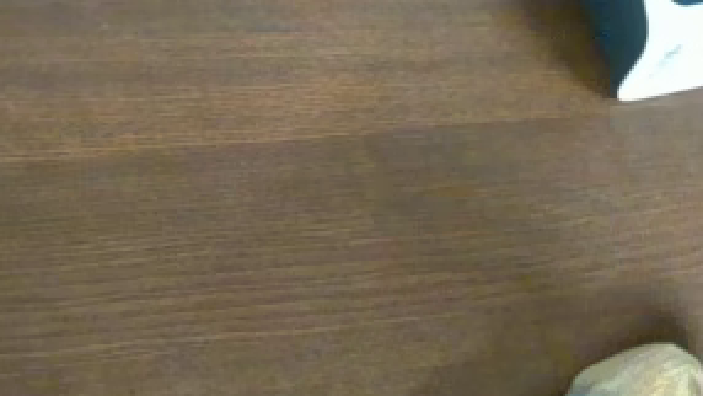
Distance of the point at (583, 67) from camera < 20 cm? (Y/N)
N.

How far is the point at (546, 222) located from the point at (583, 67)? In cm, please. Roughly is fine.
11 cm.

what depth is the point at (546, 222) at
In cm, please. Roughly is fine.
45 cm.

How much is the distance from the point at (249, 70) to the point at (519, 163)? In cm, please. Roughly is fine.
16 cm.

What depth would a depth sensor at the camera report for the point at (249, 70)? In cm, please. Roughly is fine.
44 cm.

